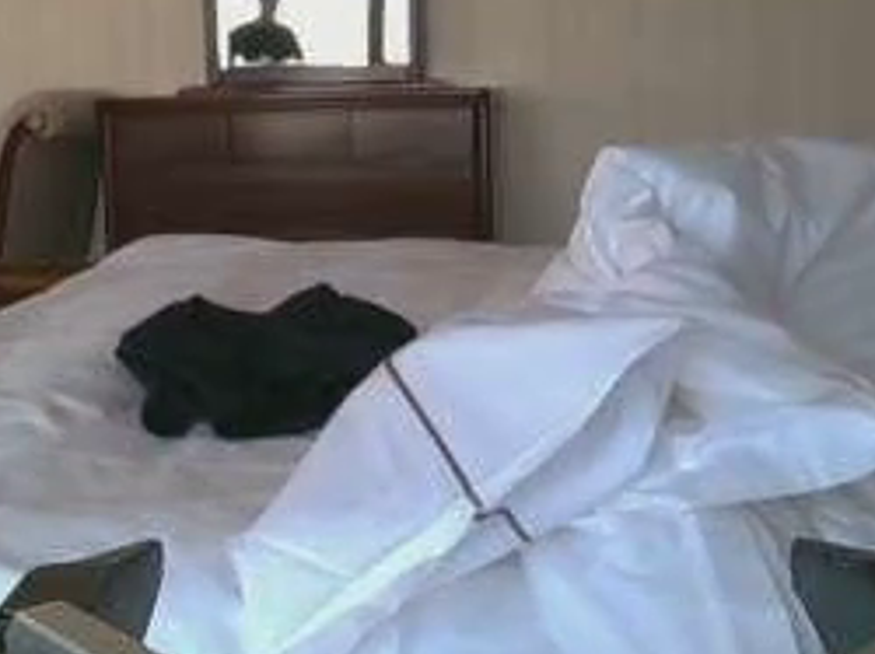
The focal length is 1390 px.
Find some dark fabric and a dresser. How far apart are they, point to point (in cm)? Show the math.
Dark fabric: pixel (264, 375), depth ≈ 122.8 cm
Dresser: pixel (309, 162), depth ≈ 391.1 cm
Gap in the image plane ≈ 38.8 cm
Depth gap = 391.1 - 122.8 = 268.3 cm
Total distance = √(gap in the image plane² + depth gap²) = √(38.8² + 268.3²) = 271.1 cm
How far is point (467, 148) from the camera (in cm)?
386.7
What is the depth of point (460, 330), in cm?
84.1
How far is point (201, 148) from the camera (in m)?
3.937
